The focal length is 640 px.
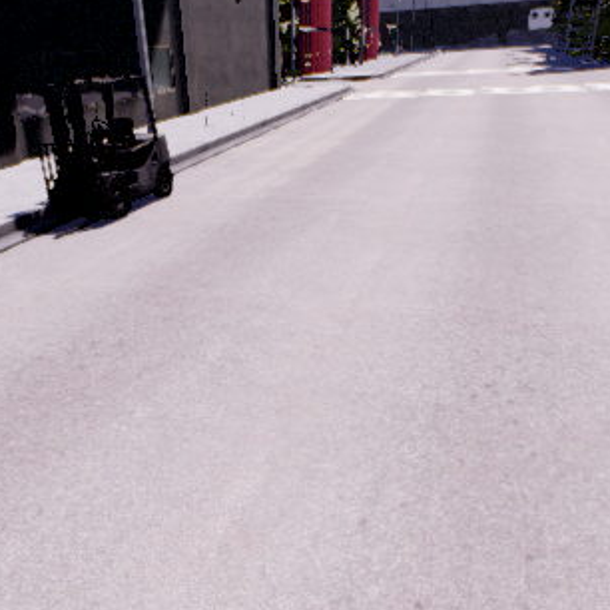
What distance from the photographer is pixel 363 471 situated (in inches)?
168

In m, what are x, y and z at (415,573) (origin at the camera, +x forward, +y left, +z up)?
(3.43, -0.59, -1.47)

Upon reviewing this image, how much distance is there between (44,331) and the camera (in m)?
6.57

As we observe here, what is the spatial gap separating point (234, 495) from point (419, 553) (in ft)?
3.97

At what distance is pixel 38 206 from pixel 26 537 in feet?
27.7

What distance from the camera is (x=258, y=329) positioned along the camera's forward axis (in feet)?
21.3

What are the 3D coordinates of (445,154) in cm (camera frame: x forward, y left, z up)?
(1566, -319, 344)

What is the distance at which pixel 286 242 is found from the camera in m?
9.39

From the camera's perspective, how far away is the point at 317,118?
941 inches

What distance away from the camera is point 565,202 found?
11.0 metres

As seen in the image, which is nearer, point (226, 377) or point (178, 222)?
point (226, 377)

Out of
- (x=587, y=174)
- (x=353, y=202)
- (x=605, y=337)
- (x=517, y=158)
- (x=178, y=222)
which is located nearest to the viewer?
(x=605, y=337)

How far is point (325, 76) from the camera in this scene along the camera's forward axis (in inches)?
1734

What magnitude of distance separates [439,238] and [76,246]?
5.38 m

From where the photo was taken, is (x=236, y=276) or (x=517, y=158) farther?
(x=517, y=158)

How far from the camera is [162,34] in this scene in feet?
74.4

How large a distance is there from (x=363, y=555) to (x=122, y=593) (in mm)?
1355

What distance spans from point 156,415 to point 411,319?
2908 millimetres

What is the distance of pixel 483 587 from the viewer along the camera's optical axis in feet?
11.0

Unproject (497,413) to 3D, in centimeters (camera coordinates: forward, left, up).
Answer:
(495, -143, -84)

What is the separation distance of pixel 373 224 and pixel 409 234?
77cm

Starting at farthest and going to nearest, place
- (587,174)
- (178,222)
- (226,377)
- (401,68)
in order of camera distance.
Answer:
1. (401,68)
2. (587,174)
3. (178,222)
4. (226,377)

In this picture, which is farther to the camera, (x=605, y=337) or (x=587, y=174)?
(x=587, y=174)
